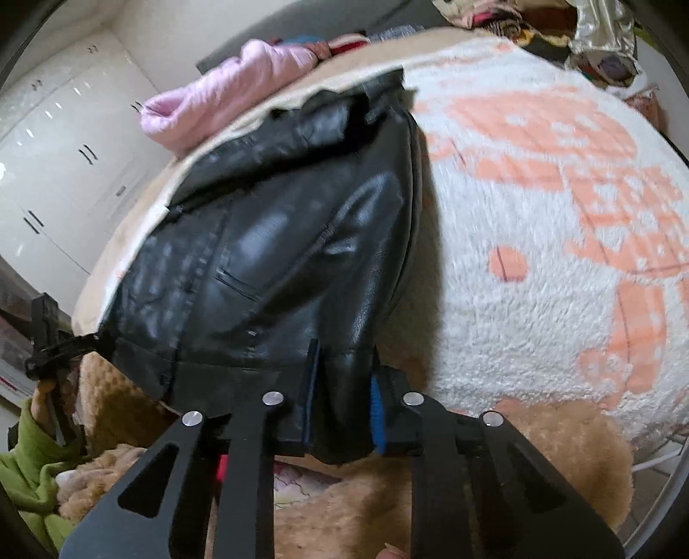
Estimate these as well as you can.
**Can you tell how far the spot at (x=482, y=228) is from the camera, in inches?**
Approx. 6.0 in.

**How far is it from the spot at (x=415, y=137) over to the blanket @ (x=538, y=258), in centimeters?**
Approx. 14.9 cm.

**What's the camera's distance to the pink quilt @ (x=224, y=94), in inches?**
Approx. 34.1 in.

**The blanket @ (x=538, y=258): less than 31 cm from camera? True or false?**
True.

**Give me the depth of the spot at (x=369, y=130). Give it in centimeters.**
Approx. 25.1 cm.

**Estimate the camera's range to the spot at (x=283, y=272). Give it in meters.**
Approx. 0.182 m.

